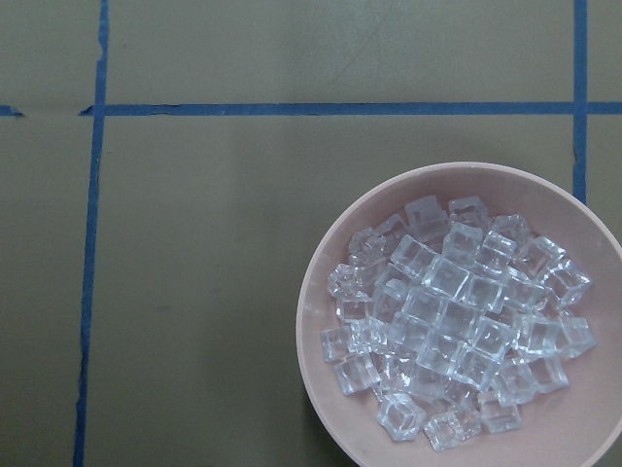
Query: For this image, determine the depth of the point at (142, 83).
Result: Roughly 15.6 inches.
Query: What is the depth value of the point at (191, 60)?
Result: Roughly 15.4 inches.
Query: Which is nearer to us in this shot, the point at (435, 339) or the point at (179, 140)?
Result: The point at (435, 339).
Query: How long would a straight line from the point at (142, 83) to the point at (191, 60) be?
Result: Roughly 1.9 inches.
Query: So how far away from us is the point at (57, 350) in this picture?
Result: Roughly 15.5 inches.
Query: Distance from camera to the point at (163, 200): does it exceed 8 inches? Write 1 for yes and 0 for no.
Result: 1
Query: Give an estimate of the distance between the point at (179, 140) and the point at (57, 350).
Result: Roughly 8.4 inches.
